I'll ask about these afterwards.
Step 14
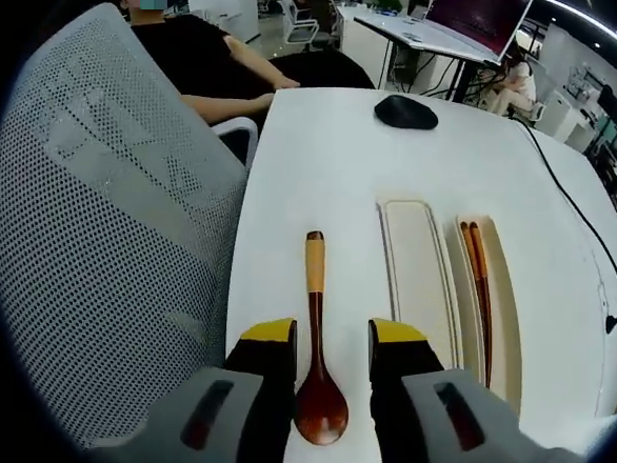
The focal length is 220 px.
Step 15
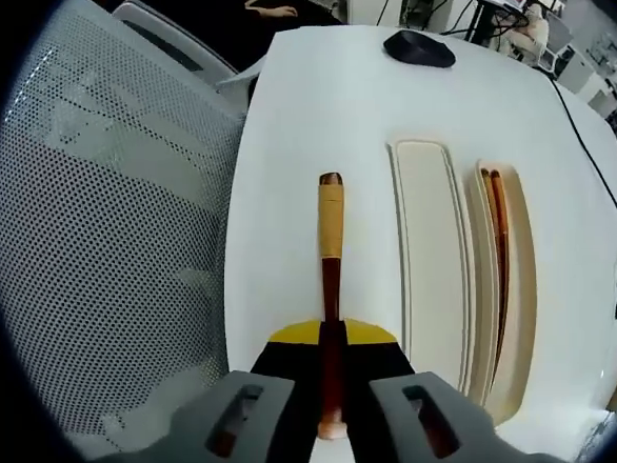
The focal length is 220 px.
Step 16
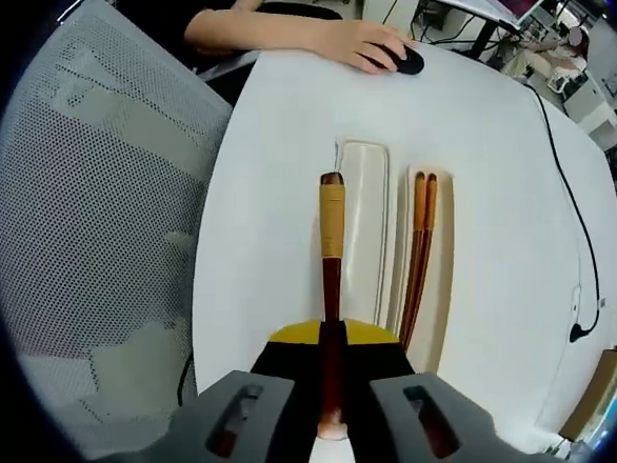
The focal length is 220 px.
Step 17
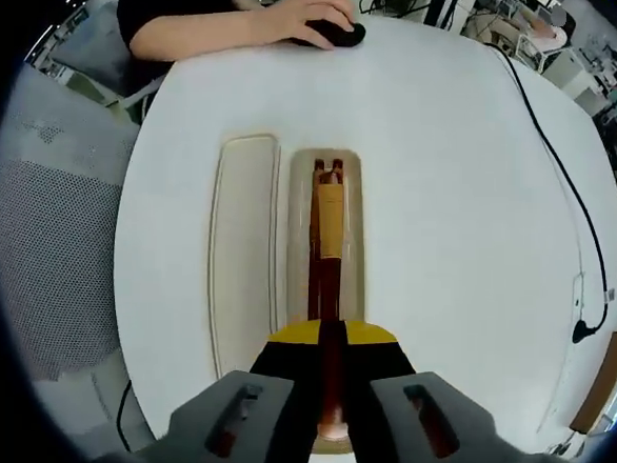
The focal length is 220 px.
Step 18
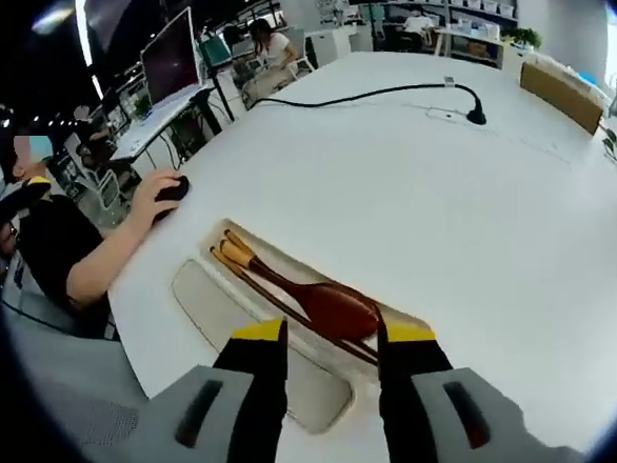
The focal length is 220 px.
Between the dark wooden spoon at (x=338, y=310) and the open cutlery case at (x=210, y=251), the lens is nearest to the dark wooden spoon.
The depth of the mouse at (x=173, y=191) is 33 centimeters.
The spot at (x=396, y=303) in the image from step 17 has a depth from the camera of 15 centimeters.
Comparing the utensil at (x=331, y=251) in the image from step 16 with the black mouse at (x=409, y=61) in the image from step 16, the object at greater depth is the black mouse.
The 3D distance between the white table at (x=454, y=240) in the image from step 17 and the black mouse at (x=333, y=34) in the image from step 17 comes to 26 centimeters.
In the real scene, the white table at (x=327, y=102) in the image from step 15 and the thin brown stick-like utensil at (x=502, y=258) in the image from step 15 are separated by 22 centimeters, point to point.
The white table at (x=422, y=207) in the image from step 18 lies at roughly 21 centimeters from the camera.
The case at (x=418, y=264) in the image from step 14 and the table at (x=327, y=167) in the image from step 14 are 14 centimeters apart.
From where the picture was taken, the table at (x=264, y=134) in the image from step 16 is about 23 centimeters away.
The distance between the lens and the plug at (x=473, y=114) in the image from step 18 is 26 centimeters.
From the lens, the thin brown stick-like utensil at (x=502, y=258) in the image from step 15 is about 13 centimeters away.
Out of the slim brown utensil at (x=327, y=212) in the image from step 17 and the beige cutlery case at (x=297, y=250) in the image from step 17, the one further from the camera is the beige cutlery case.
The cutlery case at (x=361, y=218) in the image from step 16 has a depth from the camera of 21 centimeters.
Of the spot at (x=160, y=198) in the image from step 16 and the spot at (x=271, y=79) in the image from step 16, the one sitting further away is the spot at (x=271, y=79) in the image from step 16.
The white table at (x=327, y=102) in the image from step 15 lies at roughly 20 centimeters from the camera.
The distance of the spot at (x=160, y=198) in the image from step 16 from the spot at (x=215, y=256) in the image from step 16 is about 9 centimeters.
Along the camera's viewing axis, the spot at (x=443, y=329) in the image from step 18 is 14 centimeters out.
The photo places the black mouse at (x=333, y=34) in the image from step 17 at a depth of 18 centimeters.
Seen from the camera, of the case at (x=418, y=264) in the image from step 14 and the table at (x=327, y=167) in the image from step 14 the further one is the table.
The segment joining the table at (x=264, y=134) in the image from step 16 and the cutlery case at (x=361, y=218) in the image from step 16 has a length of 14 centimeters.
